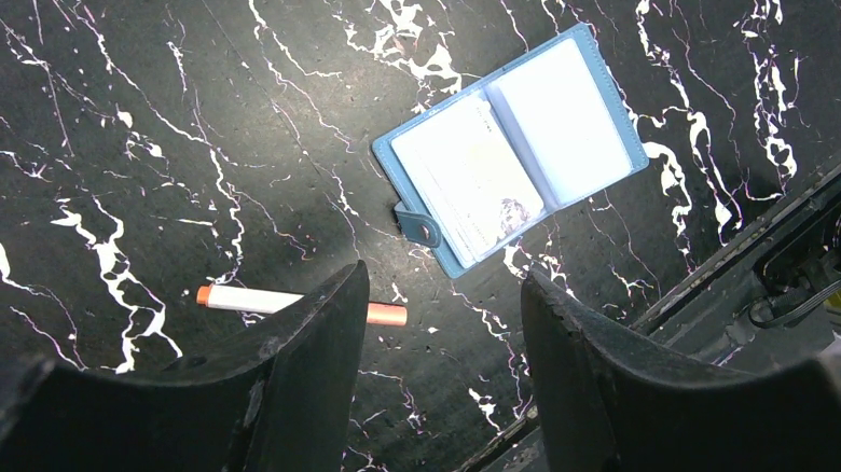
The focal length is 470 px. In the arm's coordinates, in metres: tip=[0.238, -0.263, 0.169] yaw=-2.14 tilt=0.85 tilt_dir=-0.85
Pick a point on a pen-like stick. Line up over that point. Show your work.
Pen-like stick: pixel (247, 299)
Spot straight below the gripper: (371, 228)
Error right in the picture ≈ -0.074 m
Error up in the picture ≈ -0.039 m
Picture right, in the arm's axes = (cos(yaw), sin(yaw)) = (cos(-2.14), sin(-2.14)) = (-0.539, -0.842)
Picture up, in the arm's axes = (-sin(yaw), cos(yaw)) = (0.842, -0.539)
Move = error right · picture right + error up · picture up = -0.074 · (-0.539, -0.842) + (-0.039) · (0.842, -0.539) = (0.007, 0.083) m
New position = tip + move = (0.238, -0.263) + (0.007, 0.083) = (0.245, -0.180) m
Distance to move = √(0.007² + 0.083²) = 0.083 m
Lined up to begin with (within 0.02 m)? 0.083 ≥ 0.02, so no
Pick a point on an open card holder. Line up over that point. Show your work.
Open card holder: pixel (511, 149)
Spot straight below the gripper: (371, 228)
Error right in the picture ≈ 0.089 m
Error up in the picture ≈ 0.051 m
Picture right, in the arm's axes = (cos(yaw), sin(yaw)) = (cos(-2.14), sin(-2.14)) = (-0.539, -0.842)
Picture up, in the arm's axes = (-sin(yaw), cos(yaw)) = (0.842, -0.539)
Move = error right · picture right + error up · picture up = 0.089 · (-0.539, -0.842) + 0.051 · (0.842, -0.539) = (-0.005, -0.102) m
New position = tip + move = (0.238, -0.263) + (-0.005, -0.102) = (0.233, -0.365) m
Distance to move = √((-0.005)² + (-0.102)²) = 0.102 m
Lined up to begin with (within 0.02 m)? 0.102 ≥ 0.02, so no
